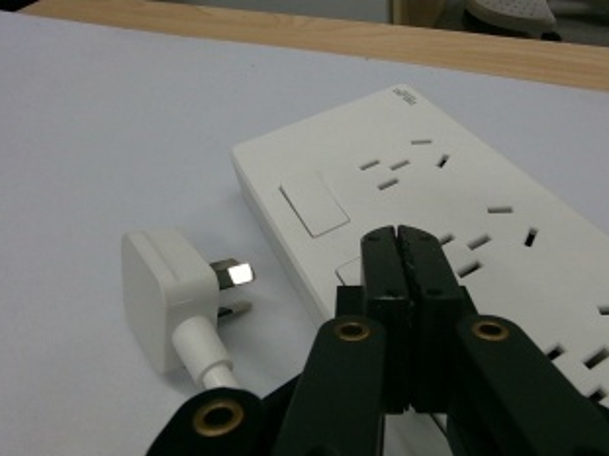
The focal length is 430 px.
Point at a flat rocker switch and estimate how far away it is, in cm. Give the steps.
Position in the image: (314, 204)
Edges: (296, 212), (329, 190)
Size in pixels = √((329 − 296)² + (212 − 190)²) = 40 px
Actual size ≈ 1.4 cm
Depth = focal length × actual size / size in pixels = 430 × 1.4 / 40 = 15.1 cm
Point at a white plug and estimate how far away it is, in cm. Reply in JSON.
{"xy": [155, 288], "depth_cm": 11.4}
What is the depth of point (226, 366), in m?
0.111
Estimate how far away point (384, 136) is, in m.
0.168
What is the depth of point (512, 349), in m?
0.063
